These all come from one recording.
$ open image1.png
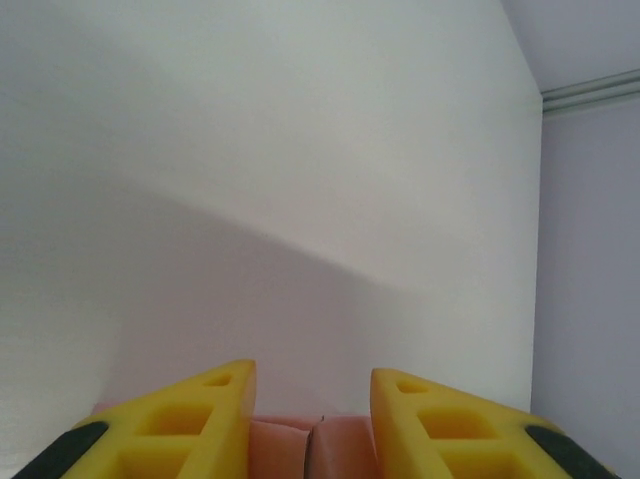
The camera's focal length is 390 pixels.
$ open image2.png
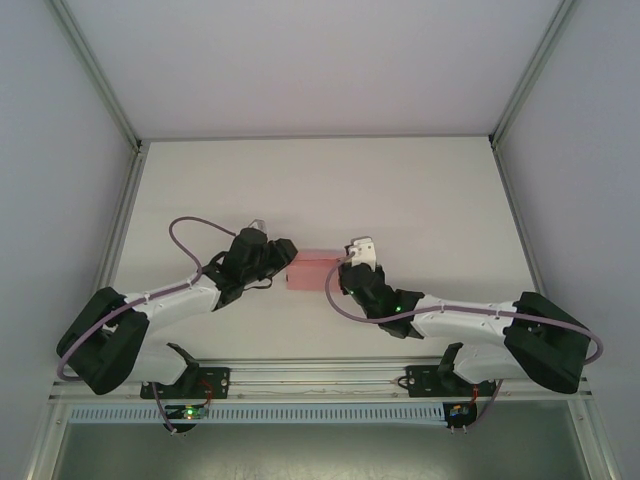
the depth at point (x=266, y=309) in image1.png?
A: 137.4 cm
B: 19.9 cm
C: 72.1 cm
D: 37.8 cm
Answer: B: 19.9 cm
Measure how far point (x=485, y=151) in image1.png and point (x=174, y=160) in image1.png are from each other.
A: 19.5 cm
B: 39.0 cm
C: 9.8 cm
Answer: B: 39.0 cm
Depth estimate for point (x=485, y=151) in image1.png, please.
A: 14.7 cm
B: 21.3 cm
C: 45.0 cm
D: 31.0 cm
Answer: C: 45.0 cm
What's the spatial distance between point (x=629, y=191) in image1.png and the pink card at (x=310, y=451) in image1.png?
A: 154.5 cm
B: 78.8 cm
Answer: B: 78.8 cm
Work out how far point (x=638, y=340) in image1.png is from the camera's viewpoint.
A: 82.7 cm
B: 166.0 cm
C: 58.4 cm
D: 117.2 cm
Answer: C: 58.4 cm
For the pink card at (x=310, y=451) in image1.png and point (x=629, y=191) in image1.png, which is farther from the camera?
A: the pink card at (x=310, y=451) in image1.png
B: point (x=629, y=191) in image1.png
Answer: B: point (x=629, y=191) in image1.png
